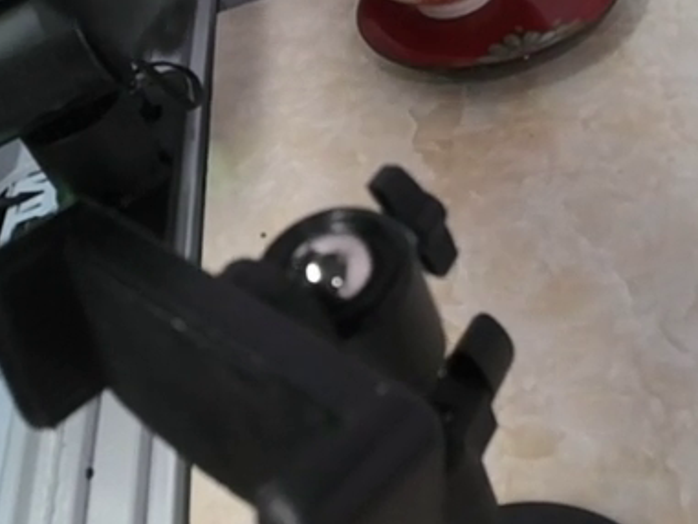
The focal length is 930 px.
Operator: How far off is point (317,306) from whoever took this picture?
Robot: 13.9 centimetres
Operator: How far off is point (13,449) from whoever took this picture?
Robot: 42.0 centimetres
Operator: How far off is point (689,79) from whoever took this picture?
Robot: 45.1 centimetres
